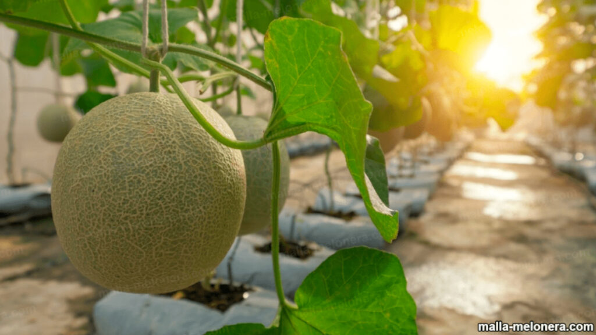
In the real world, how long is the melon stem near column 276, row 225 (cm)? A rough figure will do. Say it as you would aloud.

Thirteen centimetres.

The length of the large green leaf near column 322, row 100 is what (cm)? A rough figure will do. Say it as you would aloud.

Sixteen centimetres.

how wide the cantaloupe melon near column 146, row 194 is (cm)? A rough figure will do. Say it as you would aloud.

Fifteen centimetres.

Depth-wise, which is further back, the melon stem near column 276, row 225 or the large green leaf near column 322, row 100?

The melon stem.

